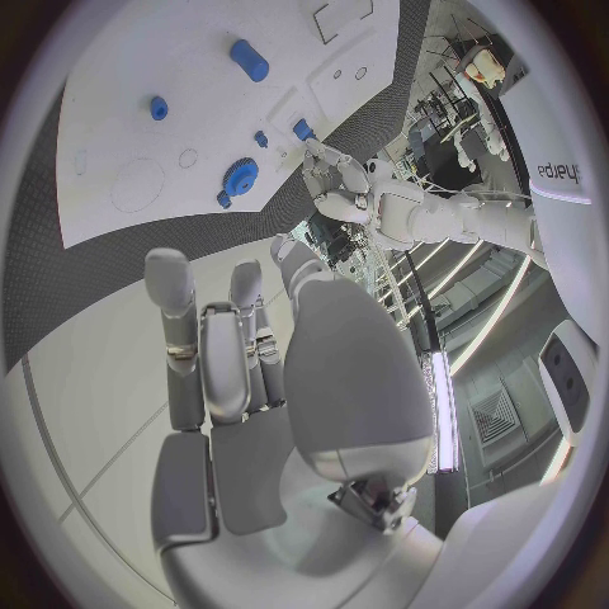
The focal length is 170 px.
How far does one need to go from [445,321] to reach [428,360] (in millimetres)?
2457

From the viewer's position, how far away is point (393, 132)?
0.43 m

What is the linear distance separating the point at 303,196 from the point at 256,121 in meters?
0.40

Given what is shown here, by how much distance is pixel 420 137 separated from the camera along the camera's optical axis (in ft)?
3.93

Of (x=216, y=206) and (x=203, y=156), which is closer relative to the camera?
(x=203, y=156)

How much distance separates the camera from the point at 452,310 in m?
2.07

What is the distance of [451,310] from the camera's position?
82.99 inches

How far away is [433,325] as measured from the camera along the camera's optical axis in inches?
21.91

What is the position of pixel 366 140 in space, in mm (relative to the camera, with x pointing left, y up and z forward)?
(-201, 391, 394)

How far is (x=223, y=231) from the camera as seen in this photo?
1.221 feet

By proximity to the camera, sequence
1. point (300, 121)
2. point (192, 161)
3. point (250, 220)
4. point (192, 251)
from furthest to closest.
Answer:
point (250, 220) > point (192, 251) > point (300, 121) > point (192, 161)

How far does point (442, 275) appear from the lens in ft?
7.68

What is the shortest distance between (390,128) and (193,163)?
57.7cm

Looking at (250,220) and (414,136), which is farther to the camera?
(414,136)

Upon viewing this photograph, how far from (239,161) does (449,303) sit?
332.0cm

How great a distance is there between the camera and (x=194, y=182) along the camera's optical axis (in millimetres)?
186

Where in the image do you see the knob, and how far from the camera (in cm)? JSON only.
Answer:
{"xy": [239, 176], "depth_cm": 22.4}

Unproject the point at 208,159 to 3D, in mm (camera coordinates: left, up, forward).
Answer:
(116, 150, 172)
